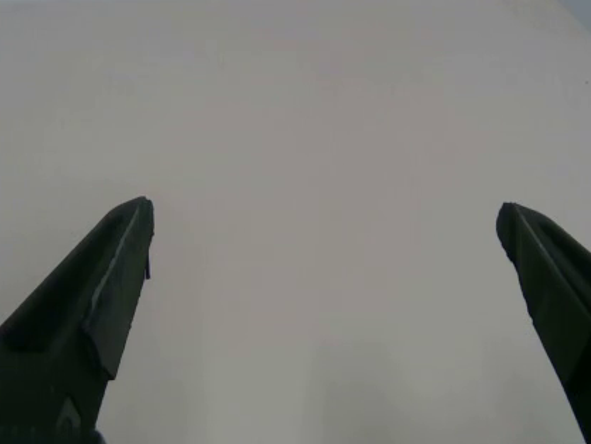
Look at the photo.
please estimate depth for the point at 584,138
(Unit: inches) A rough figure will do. 18 inches
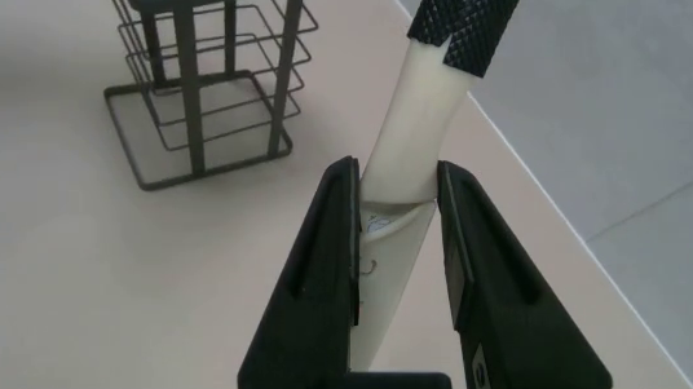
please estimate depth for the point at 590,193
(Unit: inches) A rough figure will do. 20 inches
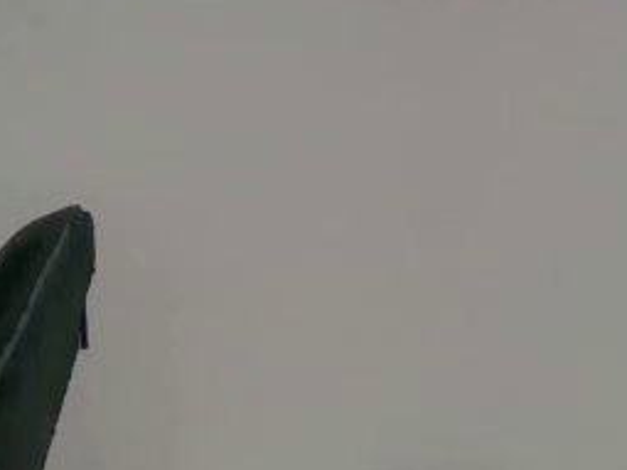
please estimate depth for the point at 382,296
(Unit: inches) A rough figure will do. 14 inches
